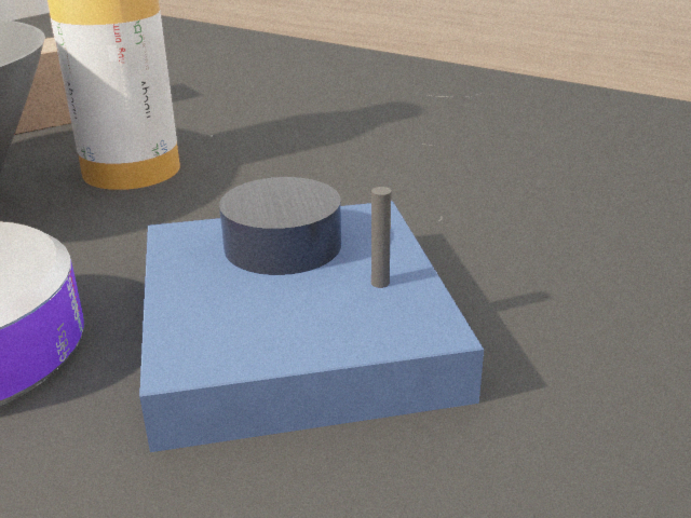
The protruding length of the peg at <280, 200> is 19 mm.
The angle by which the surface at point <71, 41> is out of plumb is 0°.
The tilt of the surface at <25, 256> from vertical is 90°.
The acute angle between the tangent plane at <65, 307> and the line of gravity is 0°.
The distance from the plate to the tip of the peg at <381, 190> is 37 mm.
